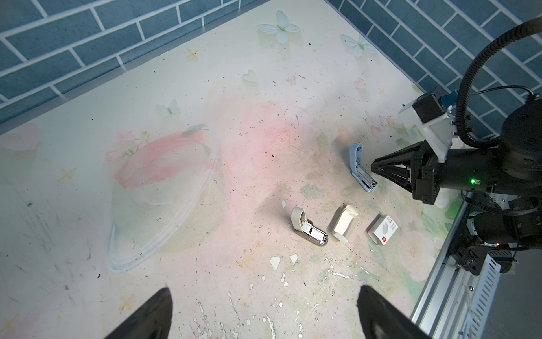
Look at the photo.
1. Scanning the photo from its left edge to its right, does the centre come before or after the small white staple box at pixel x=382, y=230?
Before.
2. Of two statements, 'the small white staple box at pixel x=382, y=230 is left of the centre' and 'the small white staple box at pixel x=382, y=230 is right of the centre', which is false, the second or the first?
The first.
